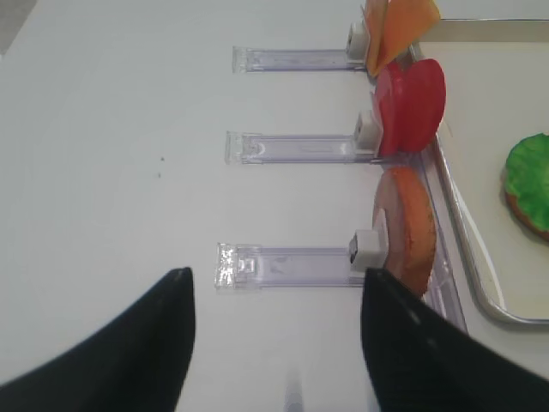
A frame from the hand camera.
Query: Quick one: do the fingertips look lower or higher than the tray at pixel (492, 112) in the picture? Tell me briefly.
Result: In the picture, the fingertips appear lower than the tray at pixel (492, 112).
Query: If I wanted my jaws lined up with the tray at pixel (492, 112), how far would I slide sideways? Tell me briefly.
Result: Around 22.8 cm right.
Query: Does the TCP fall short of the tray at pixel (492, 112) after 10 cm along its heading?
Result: Yes
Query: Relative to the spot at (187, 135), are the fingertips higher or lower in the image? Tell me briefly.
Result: The fingertips are lower in the image.
